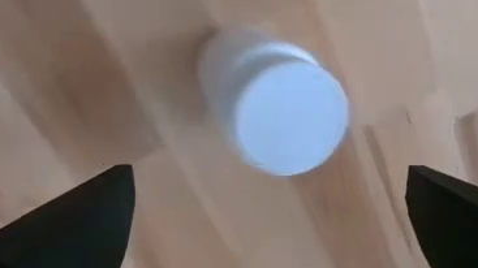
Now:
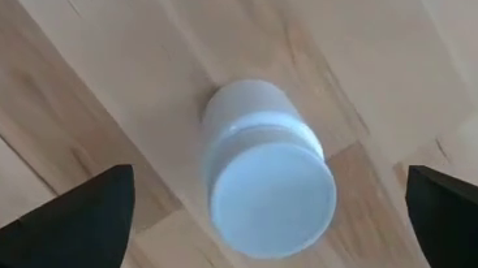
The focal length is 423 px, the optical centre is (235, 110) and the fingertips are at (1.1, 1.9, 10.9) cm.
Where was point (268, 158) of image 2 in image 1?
[290, 77]
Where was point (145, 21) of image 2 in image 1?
out of view
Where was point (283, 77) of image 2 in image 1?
[280, 26]
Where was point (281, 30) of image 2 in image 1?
out of view
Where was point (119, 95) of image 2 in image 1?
[119, 24]
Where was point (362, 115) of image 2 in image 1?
[345, 73]
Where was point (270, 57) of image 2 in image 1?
[271, 6]
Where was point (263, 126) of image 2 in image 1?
[279, 54]
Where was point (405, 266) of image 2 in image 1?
[362, 226]
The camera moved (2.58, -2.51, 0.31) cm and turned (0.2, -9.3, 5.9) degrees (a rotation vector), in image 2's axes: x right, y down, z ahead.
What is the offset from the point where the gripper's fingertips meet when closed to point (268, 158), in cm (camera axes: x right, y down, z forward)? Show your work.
In image 1: (290, 77)
Lens distortion: small
Corrected for the turn = (290, 77) rotated by (-0.2, 9.3, -5.9) degrees = (358, 68)
Disparity in x = 358 − 268 = 90 px
Pixels from centre = 358 − 235 = 123 px
Depth = (focal length × move right − pixels from centre × move ahead) / disparity = (423 × 2.58 − 123 × 0.31) / 90 = (1091.34 − 38.13) / 90 = 1053.21 / 90 = 11.7 cm
Right of the camera = (x − centre x) × depth / focal length = (268 − 235) × 11.7 / 423 = 0.9 cm
Down from the camera = (y − centre y) × depth / focal length = (158 − 110) × 11.7 / 423 = 1.3 cm
From the fingertips = (right, down, depth) − fingertips = (0.9, 1.3, 11.7) − (1.1, 1.9, 10.9) = (-0.2, -0.6, 0.8) cm
Would the fingertips close on that exact spot? maybe
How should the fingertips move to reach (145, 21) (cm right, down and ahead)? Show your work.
In image 1: out of view, so can't triangulate
Depth by eye ≈ 16.8 cm
Right of the camera = (x − centre x) × depth / focal length = (145 − 235) × 16.8 / 423 = -3.6 cm
Down from the camera = (y − centre y) × depth / focal length = (21 − 110) × 16.8 / 423 = -3.5 cm
From the fingertips = (right, down, depth) − fingertips = (-3.6, -3.5, 16.8) − (1.1, 1.9, 10.9) = (-4.7, -5.4, 5.9) cm
Would the fingertips close on that exact spot? no
